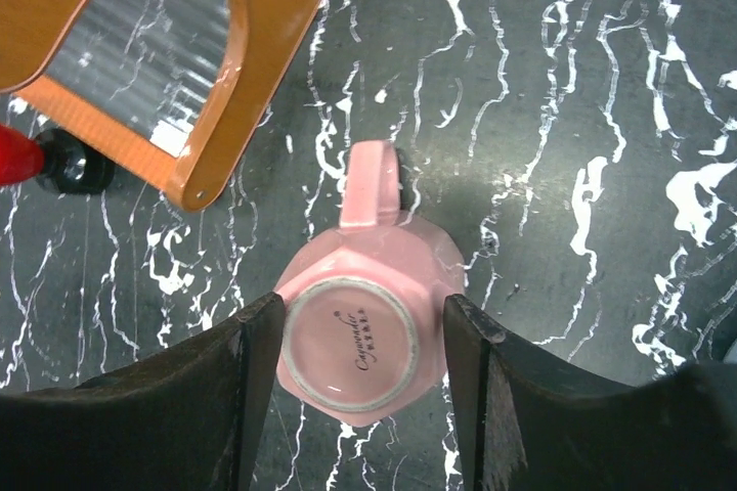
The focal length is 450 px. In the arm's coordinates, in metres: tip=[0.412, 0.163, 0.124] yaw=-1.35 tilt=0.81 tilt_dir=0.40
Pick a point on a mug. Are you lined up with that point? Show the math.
Mug: pixel (370, 278)
Spot straight below the gripper: (361, 302)
Error right in the picture ≈ 0.004 m
Error up in the picture ≈ 0.009 m
Picture right, in the arm's axes = (cos(yaw), sin(yaw)) = (cos(-1.35), sin(-1.35)) = (0.219, -0.976)
Picture up, in the arm's axes = (-sin(yaw), cos(yaw)) = (0.976, 0.219)
Move = error right · picture right + error up · picture up = 0.004 · (0.219, -0.976) + 0.009 · (0.976, 0.219) = (0.010, -0.002) m
New position = tip + move = (0.412, 0.163) + (0.010, -0.002) = (0.422, 0.161) m
Distance to move = √(0.010² + (-0.002)²) = 0.010 m
Lined up (within 0.02 m)? 0.010 < 0.02, so yes
